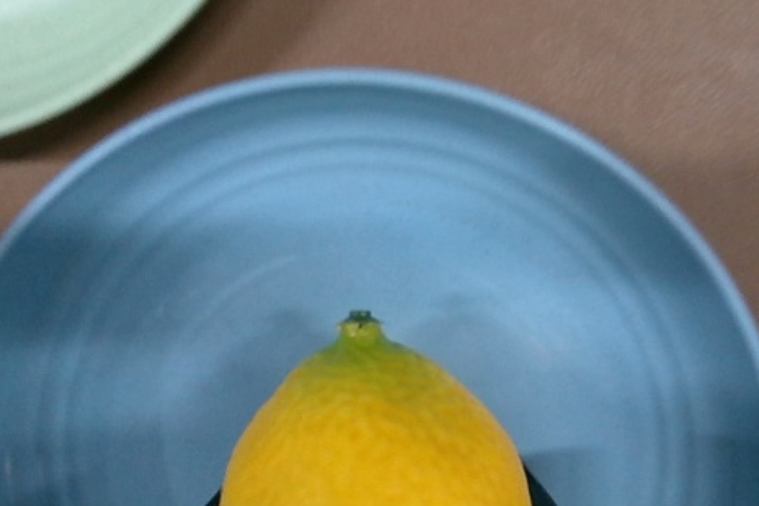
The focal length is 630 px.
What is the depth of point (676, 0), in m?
0.152
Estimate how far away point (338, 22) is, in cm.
15.4
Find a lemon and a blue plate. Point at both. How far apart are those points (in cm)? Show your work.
Lemon: pixel (377, 501), depth ≈ 9.5 cm
Blue plate: pixel (199, 253), depth ≈ 14.8 cm
Offset in the image plane ≈ 5.9 cm
Depth offset = 14.8 - 9.5 = 5.3 cm
Total distance = √(offset in the image plane² + depth offset²) = √(5.9² + 5.3²) = 7.9 cm
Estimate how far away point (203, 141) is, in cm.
13.7
